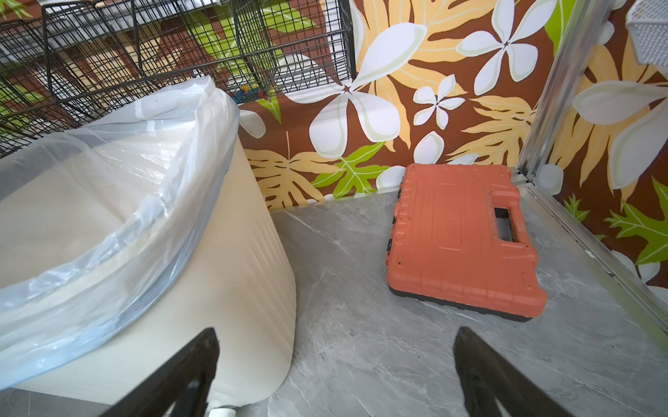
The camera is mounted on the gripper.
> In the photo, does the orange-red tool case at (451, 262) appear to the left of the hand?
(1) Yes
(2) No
2
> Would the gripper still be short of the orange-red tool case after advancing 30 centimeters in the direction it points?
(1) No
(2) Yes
1
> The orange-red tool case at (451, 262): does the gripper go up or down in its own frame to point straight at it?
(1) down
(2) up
1
